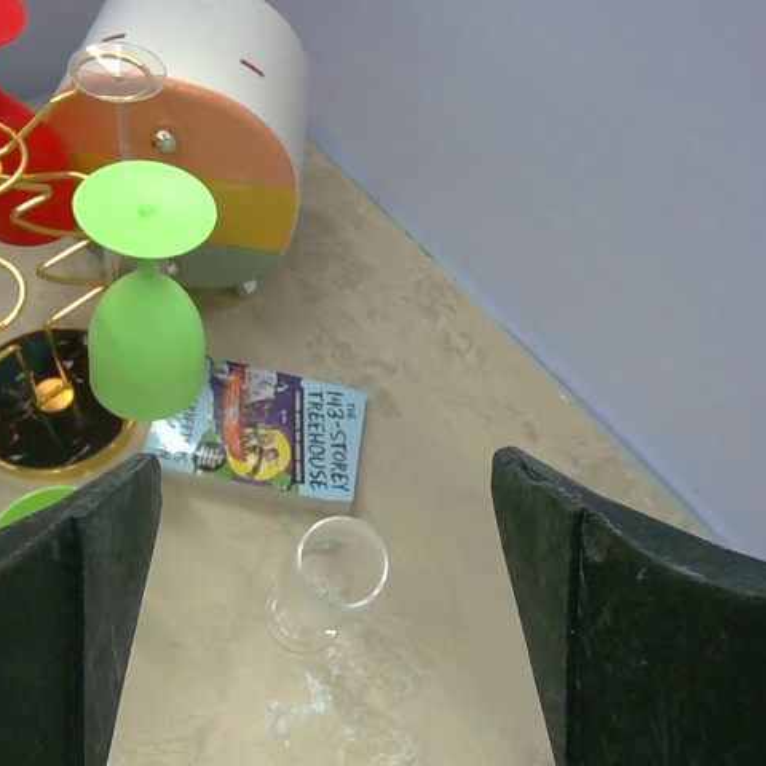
<question>Could a parallel gripper set to 5.9 inches close around the disc located at column 144, row 208? Write 1 for yes and 0 for no.</question>
<answer>1</answer>
<question>Find which of the disc located at column 144, row 208 and the book lies farther from the camera.</question>
<answer>the book</answer>
